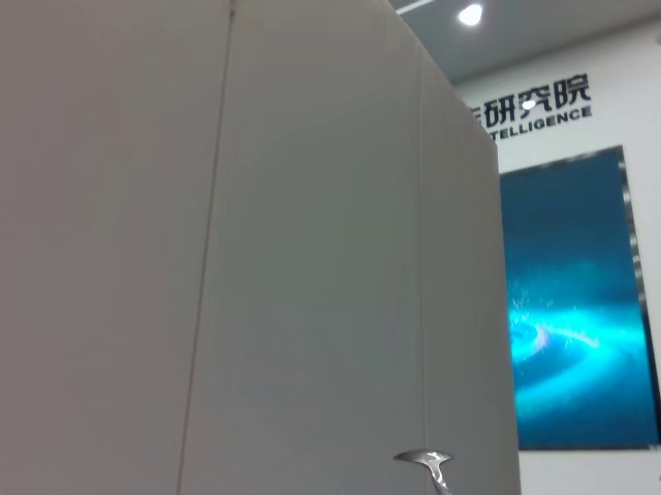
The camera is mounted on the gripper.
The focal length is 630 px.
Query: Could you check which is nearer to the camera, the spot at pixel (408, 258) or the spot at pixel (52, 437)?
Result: spot at pixel (52, 437)
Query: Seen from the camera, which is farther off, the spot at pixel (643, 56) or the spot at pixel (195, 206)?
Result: spot at pixel (643, 56)
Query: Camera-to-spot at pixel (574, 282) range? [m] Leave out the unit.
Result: 4.13
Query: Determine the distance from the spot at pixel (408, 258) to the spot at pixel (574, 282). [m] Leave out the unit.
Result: 3.66
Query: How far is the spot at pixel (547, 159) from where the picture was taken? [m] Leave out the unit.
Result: 4.31
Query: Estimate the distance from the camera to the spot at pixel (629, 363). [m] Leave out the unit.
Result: 3.88
